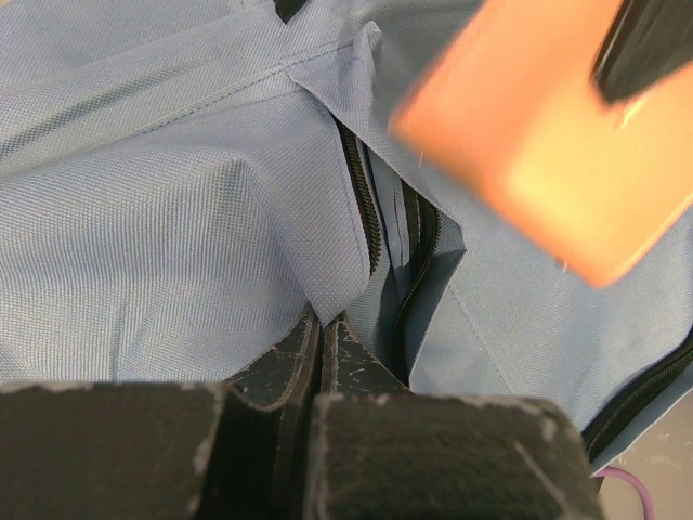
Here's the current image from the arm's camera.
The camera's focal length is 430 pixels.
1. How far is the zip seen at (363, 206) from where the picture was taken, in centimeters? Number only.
15.7
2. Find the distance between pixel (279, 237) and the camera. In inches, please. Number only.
5.9
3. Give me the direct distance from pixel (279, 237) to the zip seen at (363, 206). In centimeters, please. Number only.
3.3
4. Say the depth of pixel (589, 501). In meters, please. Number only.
0.029
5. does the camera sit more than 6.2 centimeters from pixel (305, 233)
yes
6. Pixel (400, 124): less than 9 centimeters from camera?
no
